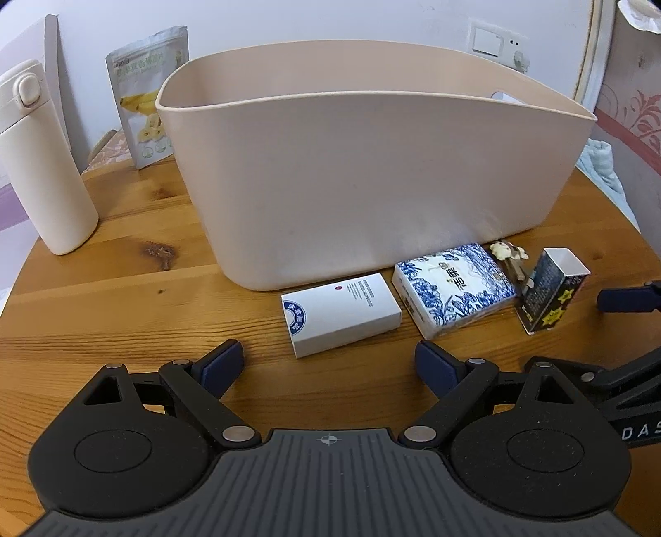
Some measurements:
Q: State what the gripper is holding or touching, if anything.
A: The gripper isn't holding anything; its jaws are open and empty.
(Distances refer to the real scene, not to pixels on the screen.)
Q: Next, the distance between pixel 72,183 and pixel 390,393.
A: 29.4cm
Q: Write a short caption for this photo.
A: Small boxes beside a beige bin on a wooden table
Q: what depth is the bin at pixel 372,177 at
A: 12.5cm
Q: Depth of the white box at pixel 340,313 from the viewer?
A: 15.9cm
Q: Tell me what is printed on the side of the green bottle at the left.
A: The bottle at the left is cream-coloured, not green, and no print is visible on it.
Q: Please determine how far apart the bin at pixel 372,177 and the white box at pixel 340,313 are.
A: 7.2cm
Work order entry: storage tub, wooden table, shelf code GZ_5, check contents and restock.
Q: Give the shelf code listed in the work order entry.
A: GZ_5
